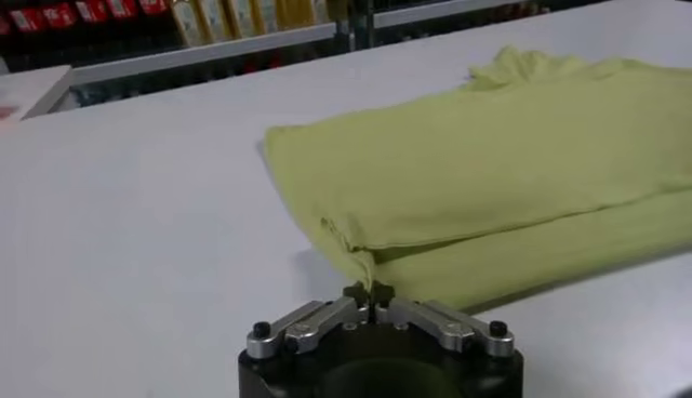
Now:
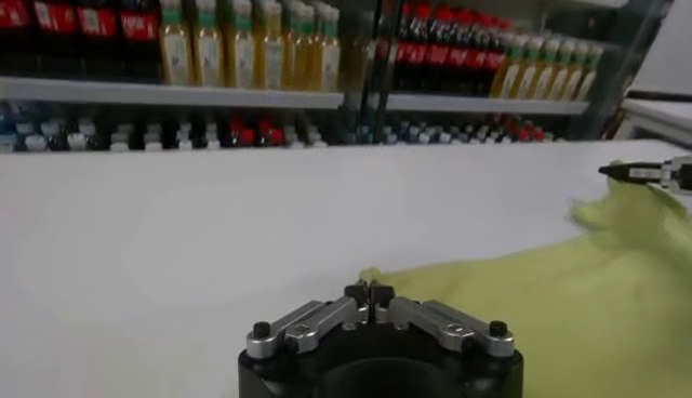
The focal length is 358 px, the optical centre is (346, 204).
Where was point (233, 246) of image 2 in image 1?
[217, 132]
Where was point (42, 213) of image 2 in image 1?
[111, 133]
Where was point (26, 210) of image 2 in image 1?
[103, 133]
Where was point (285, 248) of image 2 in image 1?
[249, 128]
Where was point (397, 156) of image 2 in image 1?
[348, 61]
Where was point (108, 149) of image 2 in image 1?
hidden
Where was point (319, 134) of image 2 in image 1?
hidden
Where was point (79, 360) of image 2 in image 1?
[139, 185]
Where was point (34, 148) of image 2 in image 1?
hidden
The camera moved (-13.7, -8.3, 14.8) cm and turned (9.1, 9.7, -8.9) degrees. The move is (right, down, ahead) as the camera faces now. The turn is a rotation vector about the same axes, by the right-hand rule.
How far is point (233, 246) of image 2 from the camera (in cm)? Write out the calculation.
Match in image 1: (217, 132)
Lens distortion: small
Corrected for the turn = (217, 132) rotated by (-9.1, -9.7, 8.9) degrees = (157, 162)
Disparity in y = 162 - 246 = -84 px
Pixels from centre = 162 - 204 = -42 px
Depth = (focal length × move down - pixels from centre × move ahead) / disparity = (358 × (-8.3) - (-42) × 14.8) / (-84) = (-2971.4 - (-621.6)) / (-84) = -2349.8 / (-84) = 28.0 cm
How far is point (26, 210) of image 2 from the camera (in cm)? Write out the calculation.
Match in image 1: (103, 133)
Lens distortion: small
Corrected for the turn = (103, 133) rotated by (-9.1, -9.7, 8.9) degrees = (23, 139)
Disparity in y = 139 - 210 = -71 px
Pixels from centre = 139 - 204 = -65 px
Depth = (focal length × move down - pixels from centre × move ahead) / disparity = (358 × (-8.3) - (-65) × 14.8) / (-71) = (-2971.4 - (-962)) / (-71) = -2009.4 / (-71) = 28.3 cm
